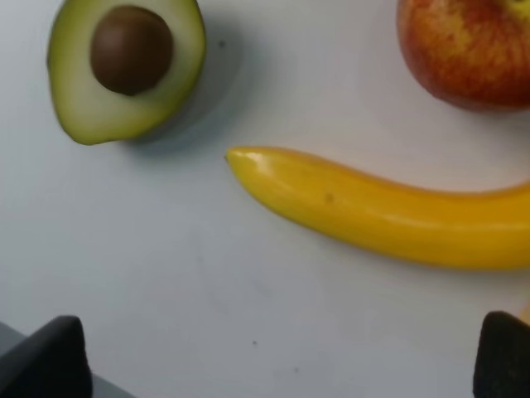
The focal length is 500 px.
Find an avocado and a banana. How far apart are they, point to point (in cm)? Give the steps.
Avocado: at (125, 67), depth ≈ 21.3 cm
Banana: at (373, 208), depth ≈ 21.9 cm
Offset across the image ≈ 12.2 cm
Depth offset = 21.9 − 21.3 = 0.6 cm
Straight-line distance = √(offset across the image² + depth offset²) = √(12.2² + 0.6²) = 12.2 cm
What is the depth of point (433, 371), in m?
0.26
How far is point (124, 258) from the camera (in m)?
0.27
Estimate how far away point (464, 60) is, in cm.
17.7
